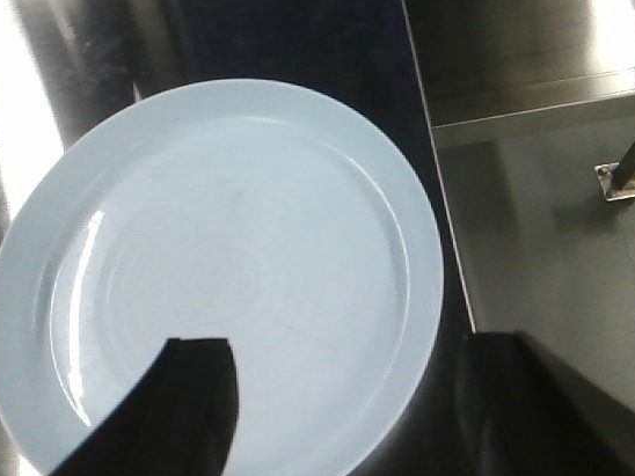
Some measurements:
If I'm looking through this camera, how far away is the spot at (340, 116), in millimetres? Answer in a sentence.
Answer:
Measured from the camera, the spot at (340, 116) is 254 millimetres away.
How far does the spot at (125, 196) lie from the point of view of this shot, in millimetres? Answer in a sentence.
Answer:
Relative to the camera, the spot at (125, 196) sits at a depth of 275 millimetres.
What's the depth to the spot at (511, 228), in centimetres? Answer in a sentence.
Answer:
The spot at (511, 228) has a depth from the camera of 106.6 centimetres.
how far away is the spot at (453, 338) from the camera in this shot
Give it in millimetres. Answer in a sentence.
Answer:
The spot at (453, 338) is at a depth of 230 millimetres.
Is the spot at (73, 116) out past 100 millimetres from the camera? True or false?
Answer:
true
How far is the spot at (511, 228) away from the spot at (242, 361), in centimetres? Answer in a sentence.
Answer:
The spot at (242, 361) lies at a distance from the spot at (511, 228) of about 91.8 centimetres.
